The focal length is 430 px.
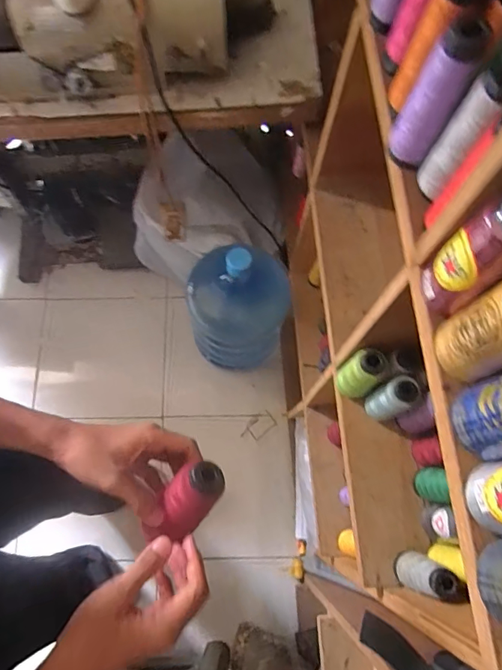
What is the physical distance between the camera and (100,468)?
1.185ft

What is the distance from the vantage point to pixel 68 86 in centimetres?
73.8

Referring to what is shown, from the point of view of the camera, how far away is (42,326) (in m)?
1.40

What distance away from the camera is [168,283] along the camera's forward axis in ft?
4.70

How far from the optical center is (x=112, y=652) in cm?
30.7

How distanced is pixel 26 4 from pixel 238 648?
1.40 m

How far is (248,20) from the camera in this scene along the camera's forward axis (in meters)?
0.83

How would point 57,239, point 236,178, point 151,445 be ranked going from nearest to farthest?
point 151,445 < point 236,178 < point 57,239

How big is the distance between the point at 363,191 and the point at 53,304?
1054mm

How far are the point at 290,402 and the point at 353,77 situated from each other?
80.3 centimetres

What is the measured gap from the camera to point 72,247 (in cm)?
145.0

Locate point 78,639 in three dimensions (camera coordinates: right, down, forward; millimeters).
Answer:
(-127, 224, 301)

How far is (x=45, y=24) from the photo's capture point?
69.3cm

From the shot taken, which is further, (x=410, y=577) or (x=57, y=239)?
(x=57, y=239)

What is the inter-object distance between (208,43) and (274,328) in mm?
607

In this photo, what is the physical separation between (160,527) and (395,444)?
402mm

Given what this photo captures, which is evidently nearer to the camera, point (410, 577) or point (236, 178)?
point (410, 577)

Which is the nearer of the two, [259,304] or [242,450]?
[259,304]

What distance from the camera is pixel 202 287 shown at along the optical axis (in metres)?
1.12

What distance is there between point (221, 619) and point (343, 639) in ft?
1.40

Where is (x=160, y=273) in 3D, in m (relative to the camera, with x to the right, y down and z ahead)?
(-0.301, -0.197, 1.435)

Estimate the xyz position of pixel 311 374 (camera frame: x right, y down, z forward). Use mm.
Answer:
(136, 94, 1001)

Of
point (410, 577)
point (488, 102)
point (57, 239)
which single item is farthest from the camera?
point (57, 239)
